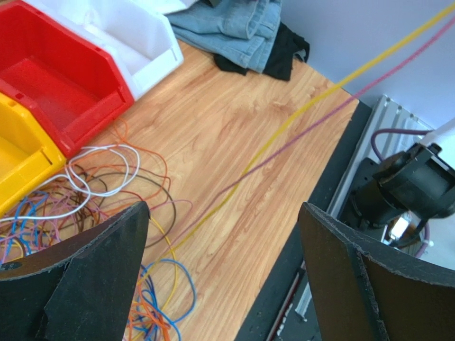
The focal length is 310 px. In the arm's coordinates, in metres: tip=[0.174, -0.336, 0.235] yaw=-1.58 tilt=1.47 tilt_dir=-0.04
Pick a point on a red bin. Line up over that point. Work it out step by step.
Red bin: at (8, 44)
Spot straight below the gripper: (165, 302)
Offset right in the picture: about -0.240 m
Offset up in the picture: about 0.283 m
Picture right, in the arm's axes = (cos(yaw), sin(yaw)) = (cos(-1.58), sin(-1.58)) = (-0.009, -1.000)
Picture up, in the arm's axes = (-sin(yaw), cos(yaw)) = (1.000, -0.009)
Move = offset right * picture right + offset up * picture up = -0.240 * (-0.009, -1.000) + 0.283 * (1.000, -0.009) = (0.285, 0.237) m
Goal = tip + move = (0.174, -0.336) + (0.285, 0.237) = (0.459, -0.099) m
Length of the move = sqrt(0.285^2 + 0.237^2) = 0.371 m
Lined up before moving (within 0.02 m)? 0.371 >= 0.02, so no
